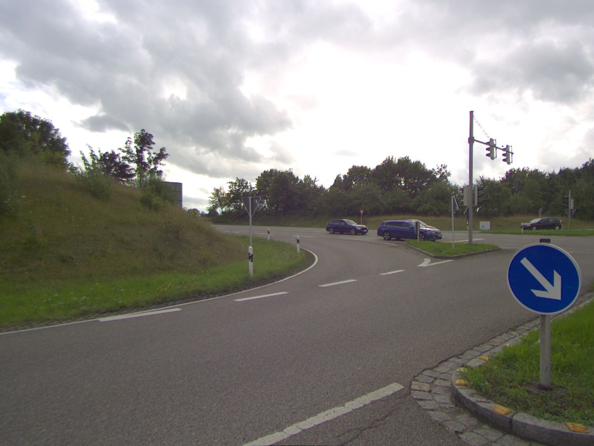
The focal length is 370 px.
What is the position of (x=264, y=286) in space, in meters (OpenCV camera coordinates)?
(-0.89, 1.70, 10.20)

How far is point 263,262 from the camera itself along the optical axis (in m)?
15.2

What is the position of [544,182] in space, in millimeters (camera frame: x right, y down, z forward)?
(47133, -7440, 69686)

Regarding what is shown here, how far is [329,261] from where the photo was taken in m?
15.4

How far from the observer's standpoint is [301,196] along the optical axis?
7225cm

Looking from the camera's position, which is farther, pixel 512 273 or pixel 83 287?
pixel 83 287

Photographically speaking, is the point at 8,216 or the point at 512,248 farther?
the point at 8,216

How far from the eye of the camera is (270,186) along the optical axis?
72.5 m

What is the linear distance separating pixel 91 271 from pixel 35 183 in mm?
6870

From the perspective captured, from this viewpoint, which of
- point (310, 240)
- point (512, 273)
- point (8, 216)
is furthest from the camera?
point (310, 240)

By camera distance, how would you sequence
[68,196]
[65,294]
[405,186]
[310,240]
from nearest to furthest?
[65,294], [68,196], [310,240], [405,186]

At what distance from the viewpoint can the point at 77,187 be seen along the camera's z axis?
640 inches

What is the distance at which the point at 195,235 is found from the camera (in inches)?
730

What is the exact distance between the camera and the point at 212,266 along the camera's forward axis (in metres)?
14.7

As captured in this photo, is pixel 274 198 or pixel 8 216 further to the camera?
pixel 274 198

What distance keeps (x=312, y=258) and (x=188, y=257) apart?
539cm

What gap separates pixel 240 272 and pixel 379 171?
67.9 metres

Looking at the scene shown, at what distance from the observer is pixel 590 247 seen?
1985 cm

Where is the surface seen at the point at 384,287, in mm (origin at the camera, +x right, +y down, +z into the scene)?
(2242, 1591, 9406)

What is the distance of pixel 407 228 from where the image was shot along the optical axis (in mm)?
26847

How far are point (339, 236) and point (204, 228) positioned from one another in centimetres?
1192

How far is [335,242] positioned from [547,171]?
67358mm

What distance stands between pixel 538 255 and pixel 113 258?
12.2 metres
